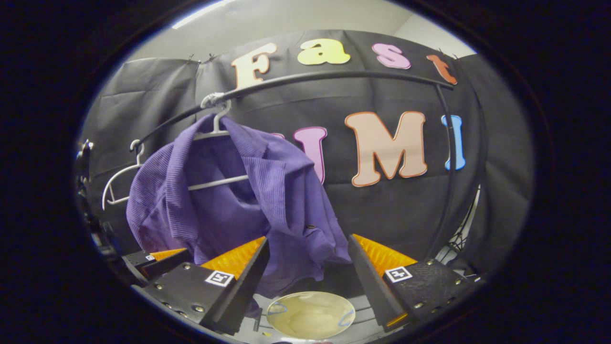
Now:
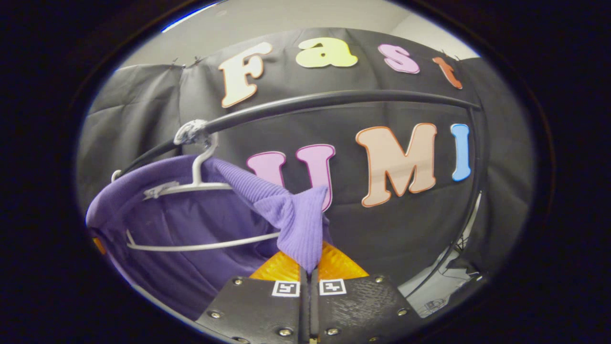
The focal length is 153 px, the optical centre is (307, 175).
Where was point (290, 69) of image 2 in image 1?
[292, 65]
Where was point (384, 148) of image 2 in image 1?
[371, 131]
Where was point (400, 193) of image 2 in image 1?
[390, 175]
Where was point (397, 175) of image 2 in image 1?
[386, 157]
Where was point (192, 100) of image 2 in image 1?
[206, 90]
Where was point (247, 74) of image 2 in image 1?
[255, 70]
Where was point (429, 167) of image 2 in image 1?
[419, 153]
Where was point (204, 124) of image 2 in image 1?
[222, 95]
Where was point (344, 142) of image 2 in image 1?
[336, 126]
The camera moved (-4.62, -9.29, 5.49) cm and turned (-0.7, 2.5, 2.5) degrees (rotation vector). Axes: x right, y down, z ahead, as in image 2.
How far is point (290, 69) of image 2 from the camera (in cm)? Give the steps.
In image 1: (292, 65)
Lens distortion: too large to triangulate
Depth by eye ≈ 44.3 cm
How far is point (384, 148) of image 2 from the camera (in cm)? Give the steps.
In image 1: (371, 131)
Lens distortion: too large to triangulate
Depth by eye ≈ 43.2 cm
